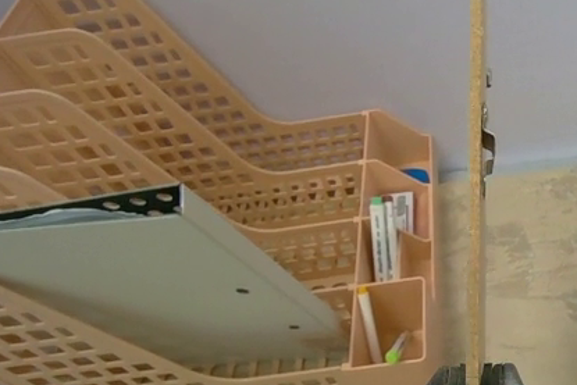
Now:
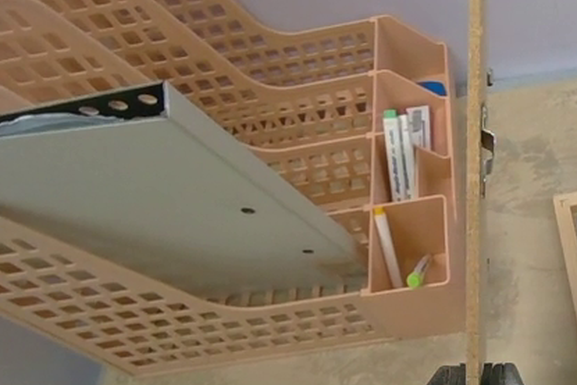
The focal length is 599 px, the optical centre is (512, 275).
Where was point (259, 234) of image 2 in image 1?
[249, 310]
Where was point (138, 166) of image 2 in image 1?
[148, 252]
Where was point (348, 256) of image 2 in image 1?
[331, 332]
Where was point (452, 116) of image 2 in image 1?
[434, 201]
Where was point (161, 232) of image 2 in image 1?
[160, 309]
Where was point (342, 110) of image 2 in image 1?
[332, 193]
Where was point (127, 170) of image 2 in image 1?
[137, 256]
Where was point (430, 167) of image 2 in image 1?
[411, 249]
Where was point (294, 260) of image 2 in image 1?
[279, 335]
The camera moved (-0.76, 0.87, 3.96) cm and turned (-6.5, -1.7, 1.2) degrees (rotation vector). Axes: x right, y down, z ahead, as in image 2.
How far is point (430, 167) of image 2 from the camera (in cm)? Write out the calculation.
In image 1: (411, 249)
Lens distortion: small
Without the rotation = (411, 249) rotated by (6.5, 1.7, -1.2) degrees = (427, 183)
Disparity in y = 183 - 167 = 16 px
Pixels from centre = 183 - 275 = -92 px
Depth = (focal length * move down - pixels from centre * move ahead) / disparity = (599 * 0.87 - (-92) * 3.96) / 16 = (521.13 - (-364.32)) / 16 = 885.45 / 16 = 55.3 cm
